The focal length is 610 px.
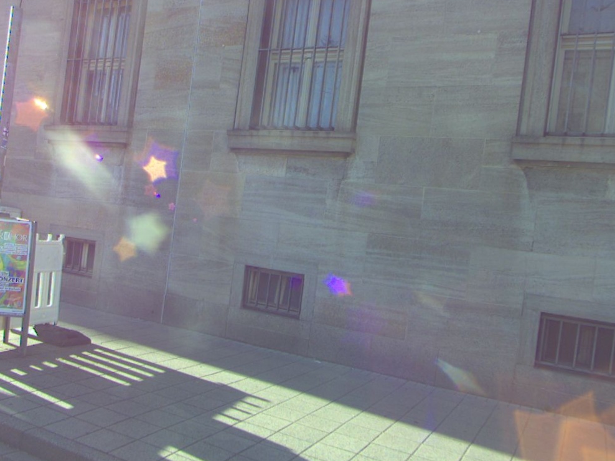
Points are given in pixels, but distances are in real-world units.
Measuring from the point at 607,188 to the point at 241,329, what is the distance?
4199 millimetres

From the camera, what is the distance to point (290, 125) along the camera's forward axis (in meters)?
7.93

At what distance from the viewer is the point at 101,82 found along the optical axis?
9.24 meters

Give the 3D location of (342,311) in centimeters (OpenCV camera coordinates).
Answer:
(38, 91, 720)

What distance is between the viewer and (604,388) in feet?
20.3

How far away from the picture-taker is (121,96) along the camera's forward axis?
8.63 meters

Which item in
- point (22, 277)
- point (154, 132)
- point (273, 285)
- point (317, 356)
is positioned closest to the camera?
point (22, 277)

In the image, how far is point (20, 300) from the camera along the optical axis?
5481 millimetres

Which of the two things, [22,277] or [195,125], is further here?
[195,125]

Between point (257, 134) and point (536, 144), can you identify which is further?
point (257, 134)

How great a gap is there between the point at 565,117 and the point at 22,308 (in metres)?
5.73

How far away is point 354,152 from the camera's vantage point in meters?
7.24

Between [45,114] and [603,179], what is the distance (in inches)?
301

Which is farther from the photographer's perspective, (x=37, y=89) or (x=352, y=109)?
(x=37, y=89)

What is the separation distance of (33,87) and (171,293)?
422cm

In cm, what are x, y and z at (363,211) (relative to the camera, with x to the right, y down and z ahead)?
(61, -21, 722)

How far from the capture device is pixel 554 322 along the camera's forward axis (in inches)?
257

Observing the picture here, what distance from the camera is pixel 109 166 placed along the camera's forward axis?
872 centimetres

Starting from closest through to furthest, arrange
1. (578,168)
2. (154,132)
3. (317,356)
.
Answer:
(578,168)
(317,356)
(154,132)

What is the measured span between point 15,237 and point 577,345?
553 centimetres

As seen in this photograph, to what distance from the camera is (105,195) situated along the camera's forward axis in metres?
8.70

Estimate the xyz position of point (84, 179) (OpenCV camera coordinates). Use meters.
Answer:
(-3.36, -0.74, 8.89)

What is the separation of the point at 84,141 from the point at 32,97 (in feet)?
4.96
